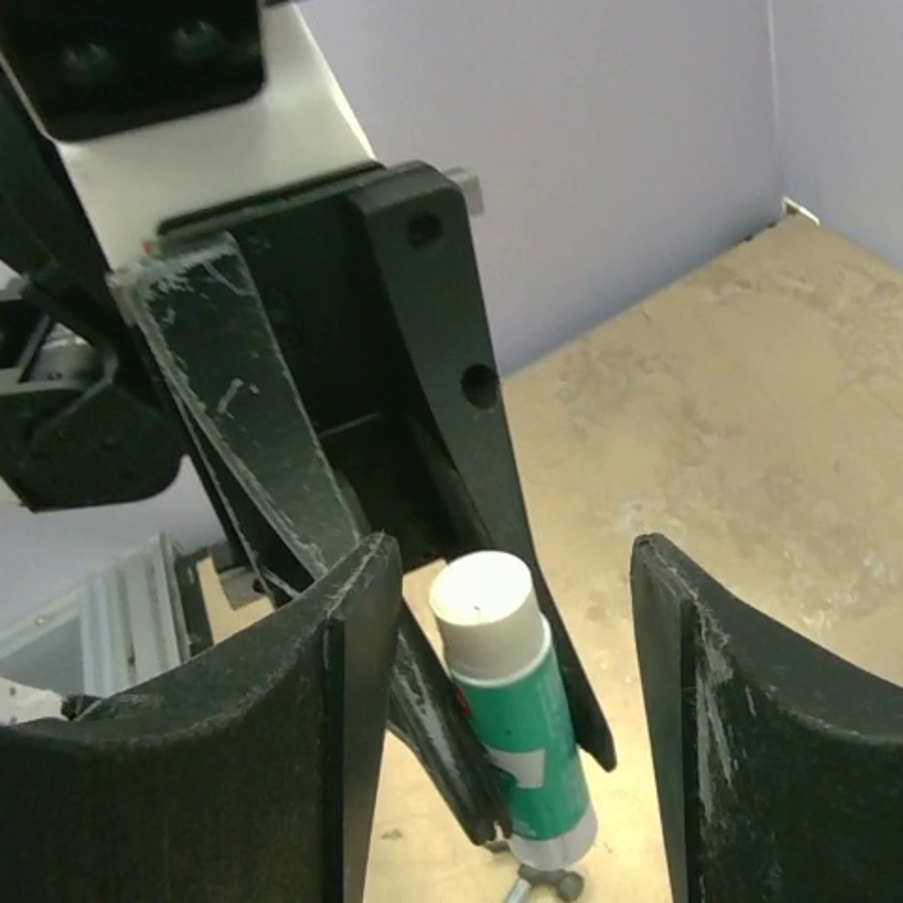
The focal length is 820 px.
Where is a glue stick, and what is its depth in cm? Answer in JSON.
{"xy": [495, 631], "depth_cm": 13.3}
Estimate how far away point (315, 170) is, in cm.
17.1
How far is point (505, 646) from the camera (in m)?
0.135
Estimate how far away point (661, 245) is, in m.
0.852
